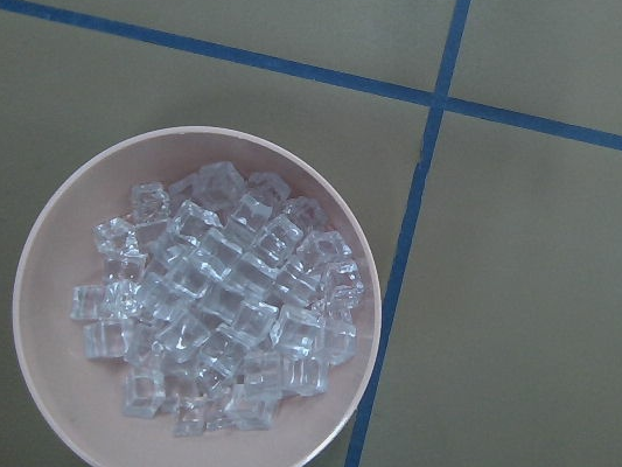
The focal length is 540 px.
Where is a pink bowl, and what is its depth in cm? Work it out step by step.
Location: (76, 391)
Edges: (13, 312), (381, 312)
Apparent size = 381 − 13 = 368 px
Physical size ≈ 20.1 cm
Depth = focal length × physical size ÷ apparent size = 540 × 20.1 ÷ 368 = 29.5 cm
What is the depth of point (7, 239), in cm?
39.2
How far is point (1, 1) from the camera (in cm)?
39.3
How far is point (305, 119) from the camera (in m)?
0.39
